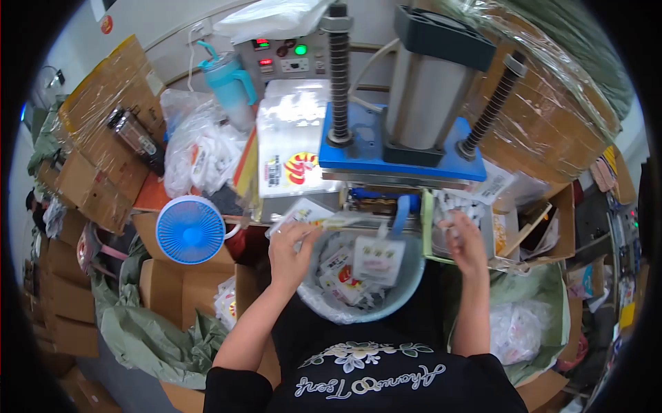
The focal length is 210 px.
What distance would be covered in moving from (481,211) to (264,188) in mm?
520

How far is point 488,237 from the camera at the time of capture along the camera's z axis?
15.45 inches

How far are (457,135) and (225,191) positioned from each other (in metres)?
0.529

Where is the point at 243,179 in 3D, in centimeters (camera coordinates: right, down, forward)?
(-20.4, -6.7, 43.8)

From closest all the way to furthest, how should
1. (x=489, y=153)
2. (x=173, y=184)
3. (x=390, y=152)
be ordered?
(x=390, y=152) < (x=489, y=153) < (x=173, y=184)

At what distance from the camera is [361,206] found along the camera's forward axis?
0.442 meters

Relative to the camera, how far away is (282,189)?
469mm

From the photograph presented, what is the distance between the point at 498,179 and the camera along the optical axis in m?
0.344

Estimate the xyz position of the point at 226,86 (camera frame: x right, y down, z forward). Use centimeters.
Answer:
(-30.1, -34.5, 45.8)

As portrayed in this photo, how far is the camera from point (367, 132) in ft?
0.880

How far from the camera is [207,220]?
40.4 centimetres

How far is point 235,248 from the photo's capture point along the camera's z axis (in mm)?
753

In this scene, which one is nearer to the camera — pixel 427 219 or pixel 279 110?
pixel 427 219

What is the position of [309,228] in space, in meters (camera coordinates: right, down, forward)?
(-0.041, 0.031, 0.343)

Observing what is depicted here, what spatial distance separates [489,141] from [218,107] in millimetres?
756

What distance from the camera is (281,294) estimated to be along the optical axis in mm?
313

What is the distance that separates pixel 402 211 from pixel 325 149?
0.768 feet

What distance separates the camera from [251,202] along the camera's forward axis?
0.469 m

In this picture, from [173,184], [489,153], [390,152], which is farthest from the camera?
[173,184]

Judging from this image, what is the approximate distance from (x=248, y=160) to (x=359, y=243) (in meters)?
0.321

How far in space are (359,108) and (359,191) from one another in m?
0.188

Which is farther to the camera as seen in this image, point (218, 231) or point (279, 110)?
point (279, 110)
